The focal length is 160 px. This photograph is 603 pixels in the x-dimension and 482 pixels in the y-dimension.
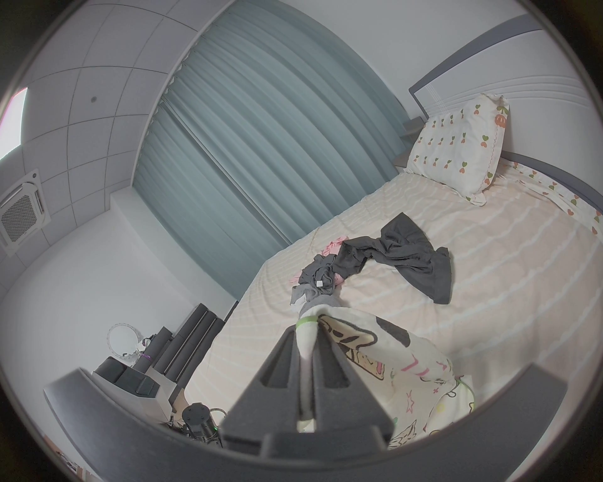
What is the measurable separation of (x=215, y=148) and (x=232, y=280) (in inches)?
75.23

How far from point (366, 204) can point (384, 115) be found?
880 mm

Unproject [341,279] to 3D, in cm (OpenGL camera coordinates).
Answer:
(15.6, -14.9, -60.9)

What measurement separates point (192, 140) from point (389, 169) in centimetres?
211.4

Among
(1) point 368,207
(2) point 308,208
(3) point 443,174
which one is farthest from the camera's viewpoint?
(2) point 308,208

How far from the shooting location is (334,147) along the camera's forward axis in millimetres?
1287

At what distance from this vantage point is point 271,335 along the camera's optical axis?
0.65 metres

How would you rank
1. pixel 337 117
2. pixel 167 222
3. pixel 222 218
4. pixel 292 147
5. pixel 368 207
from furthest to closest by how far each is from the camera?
pixel 167 222, pixel 222 218, pixel 292 147, pixel 337 117, pixel 368 207

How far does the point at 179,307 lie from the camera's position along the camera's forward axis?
2.18 meters

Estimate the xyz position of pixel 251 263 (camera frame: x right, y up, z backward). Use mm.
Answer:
(-681, -302, -2179)

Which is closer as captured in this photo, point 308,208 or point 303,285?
point 303,285

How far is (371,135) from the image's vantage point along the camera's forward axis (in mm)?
1196

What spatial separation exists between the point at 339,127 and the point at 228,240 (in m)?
1.83

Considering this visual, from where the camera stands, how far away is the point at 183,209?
1.96 m

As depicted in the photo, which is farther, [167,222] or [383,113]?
[167,222]

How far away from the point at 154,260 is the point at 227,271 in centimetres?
122.1

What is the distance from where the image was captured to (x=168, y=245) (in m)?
2.18

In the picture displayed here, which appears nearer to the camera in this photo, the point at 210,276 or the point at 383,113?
the point at 383,113

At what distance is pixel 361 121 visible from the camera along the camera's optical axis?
1147mm

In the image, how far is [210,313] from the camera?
2244 millimetres

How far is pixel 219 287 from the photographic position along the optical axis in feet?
8.46

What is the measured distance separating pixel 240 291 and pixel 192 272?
854mm

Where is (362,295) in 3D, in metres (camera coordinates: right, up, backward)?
(0.199, -0.174, -0.492)
